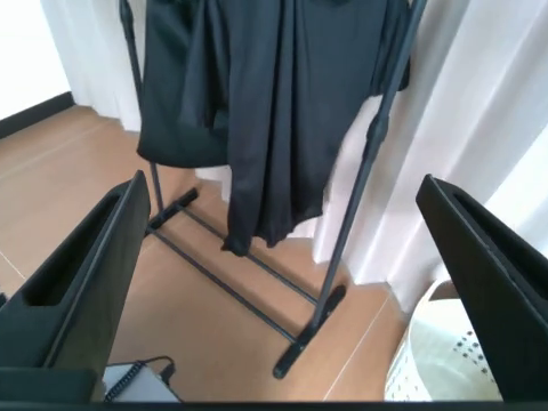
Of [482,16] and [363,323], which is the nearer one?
[482,16]

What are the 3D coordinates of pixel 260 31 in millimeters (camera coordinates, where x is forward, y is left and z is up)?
(553, 19, 264)

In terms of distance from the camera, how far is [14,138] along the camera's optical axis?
5.771ft

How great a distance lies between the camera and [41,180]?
1568 mm

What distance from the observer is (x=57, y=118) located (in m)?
1.904

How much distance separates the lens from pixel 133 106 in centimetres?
170.0

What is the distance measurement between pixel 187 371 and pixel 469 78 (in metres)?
1.072

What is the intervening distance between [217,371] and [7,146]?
4.952ft

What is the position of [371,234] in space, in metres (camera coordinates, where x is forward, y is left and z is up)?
(1.179, -0.312, -0.094)

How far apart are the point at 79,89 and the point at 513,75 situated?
1.921 metres

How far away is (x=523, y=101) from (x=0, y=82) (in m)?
2.037

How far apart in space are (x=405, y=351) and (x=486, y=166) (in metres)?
0.484

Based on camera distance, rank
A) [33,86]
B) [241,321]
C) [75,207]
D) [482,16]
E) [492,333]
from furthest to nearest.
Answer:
[33,86]
[75,207]
[241,321]
[482,16]
[492,333]

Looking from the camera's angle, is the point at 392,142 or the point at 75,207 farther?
the point at 75,207

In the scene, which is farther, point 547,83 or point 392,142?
point 392,142

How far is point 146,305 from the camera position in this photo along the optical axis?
48.23 inches

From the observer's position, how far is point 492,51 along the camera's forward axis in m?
0.731

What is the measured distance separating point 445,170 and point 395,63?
50.1 cm

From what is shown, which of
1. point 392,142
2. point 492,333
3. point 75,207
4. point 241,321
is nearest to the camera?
point 492,333

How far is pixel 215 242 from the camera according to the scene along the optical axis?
145.4cm

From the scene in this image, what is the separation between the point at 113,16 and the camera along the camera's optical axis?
54.07 inches

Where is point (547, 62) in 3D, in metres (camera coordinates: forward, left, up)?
(0.672, -0.493, 0.258)

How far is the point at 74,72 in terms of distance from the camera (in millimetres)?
1798
